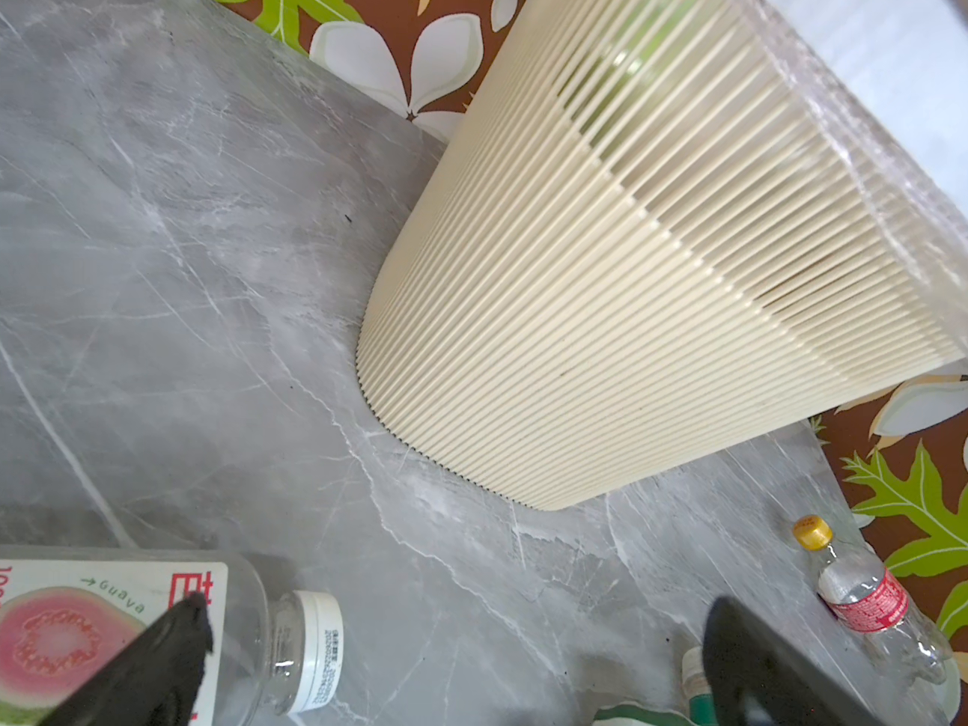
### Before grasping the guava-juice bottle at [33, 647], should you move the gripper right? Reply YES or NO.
NO.

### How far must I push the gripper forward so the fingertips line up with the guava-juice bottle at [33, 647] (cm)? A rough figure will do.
3

